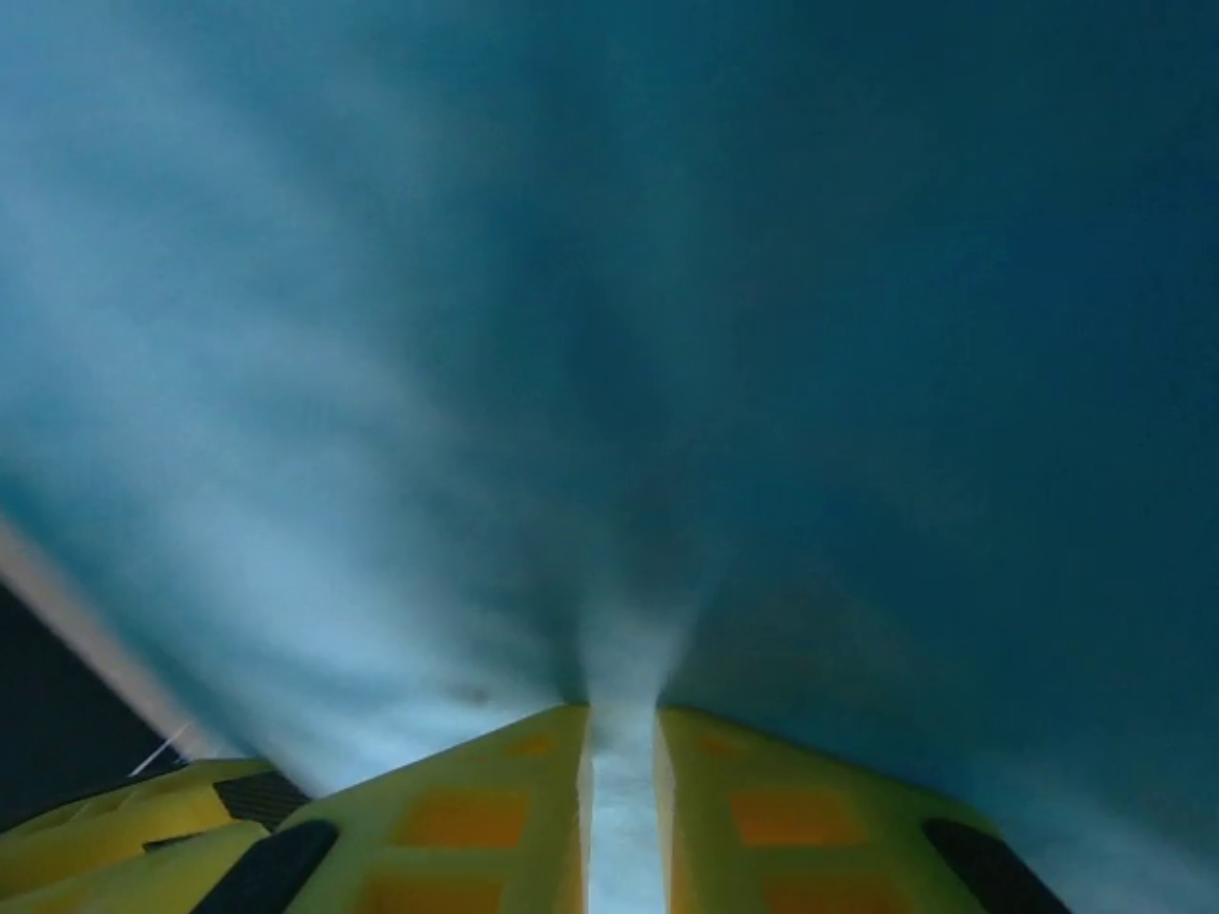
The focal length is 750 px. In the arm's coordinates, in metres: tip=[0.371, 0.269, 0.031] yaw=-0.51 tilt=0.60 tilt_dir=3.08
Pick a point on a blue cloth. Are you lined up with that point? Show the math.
Blue cloth: at (484, 362)
Going straight down, the gripper lands at: (623, 741)
Error right in the picture ≈ -0.014 m
Error up in the picture ≈ 0.050 m
Picture right, in the arm's axes = (cos(yaw), sin(yaw)) = (cos(-0.51), sin(-0.51)) = (0.873, -0.488)
Picture up, in the arm's axes = (-sin(yaw), cos(yaw)) = (0.488, 0.873)
Move = error right × picture right + error up × picture up = -0.014 × (0.873, -0.488) + 0.050 × (0.488, 0.873) = (0.012, 0.050) m
Target = tip + move = (0.371, 0.269) + (0.012, 0.050) = (0.383, 0.319) m
Distance to move = √(0.012² + 0.050²) = 0.051 m
Lined up (within 0.02 m)? 0.051 ≥ 0.02, so no
